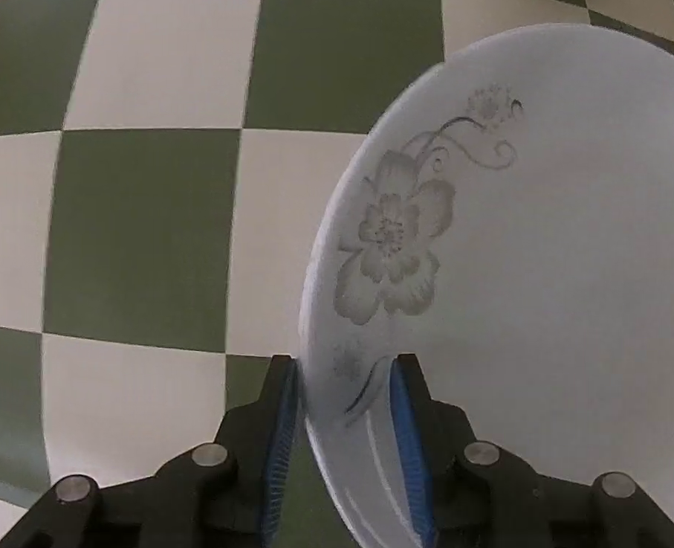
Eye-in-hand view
nearest to cam (the grey-flower plate @ <576, 279>|pixel <476, 463>) = Pixel <476, 463>.
distance from camera to the green-and-cream checked cloth @ <160, 160> = 152 mm.
further back: pixel <333, 443> or pixel <530, 297> = Pixel <530, 297>.
pixel <123, 139> distance from viewpoint = 152 mm.
pixel <426, 11> z-depth = 161 mm.
distance from camera to pixel <617, 14> = 167 mm.
